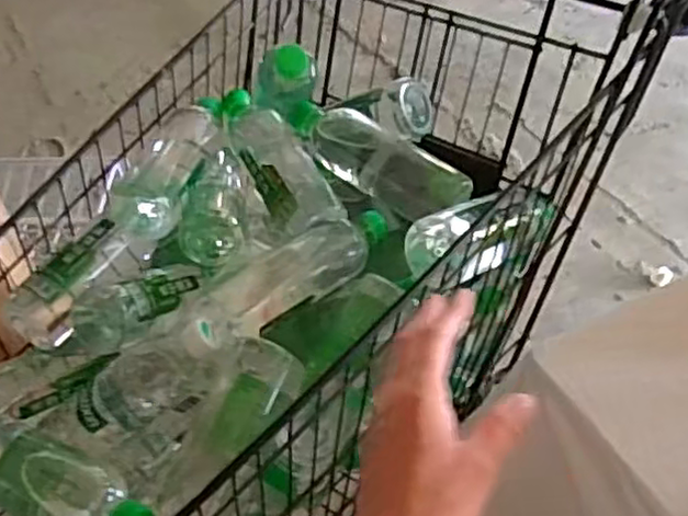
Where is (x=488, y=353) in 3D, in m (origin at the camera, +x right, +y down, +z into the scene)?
(0.150, 0.100, 0.803)

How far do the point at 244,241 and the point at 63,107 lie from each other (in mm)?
1617

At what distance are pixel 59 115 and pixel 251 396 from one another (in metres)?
1.679

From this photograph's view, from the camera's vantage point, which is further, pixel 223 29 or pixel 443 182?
pixel 223 29

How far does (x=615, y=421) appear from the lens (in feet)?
1.774

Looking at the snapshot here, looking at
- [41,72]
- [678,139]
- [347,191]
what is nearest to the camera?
[347,191]

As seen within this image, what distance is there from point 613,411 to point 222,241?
15.46 inches

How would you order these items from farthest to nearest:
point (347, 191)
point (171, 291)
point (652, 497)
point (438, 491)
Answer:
1. point (347, 191)
2. point (171, 291)
3. point (652, 497)
4. point (438, 491)

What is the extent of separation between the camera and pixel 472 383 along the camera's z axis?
2.715 feet

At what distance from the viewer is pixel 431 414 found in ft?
1.254

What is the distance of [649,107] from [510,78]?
353mm

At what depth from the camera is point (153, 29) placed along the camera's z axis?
2430 millimetres

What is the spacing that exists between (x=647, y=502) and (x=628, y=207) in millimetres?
1330

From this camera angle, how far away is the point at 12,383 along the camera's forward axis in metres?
0.720

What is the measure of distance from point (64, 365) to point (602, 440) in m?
0.522

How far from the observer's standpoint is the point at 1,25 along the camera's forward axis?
8.250 feet

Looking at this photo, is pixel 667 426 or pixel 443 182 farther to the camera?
pixel 443 182

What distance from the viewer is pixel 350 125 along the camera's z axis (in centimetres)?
77.9

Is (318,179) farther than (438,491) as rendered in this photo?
Yes

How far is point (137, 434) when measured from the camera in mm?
664

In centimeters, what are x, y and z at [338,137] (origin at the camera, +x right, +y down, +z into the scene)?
(-0.7, -12.4, 77.6)

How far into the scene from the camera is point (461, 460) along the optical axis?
37.9 cm

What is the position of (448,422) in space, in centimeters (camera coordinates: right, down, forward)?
(5.2, 8.3, 38.6)
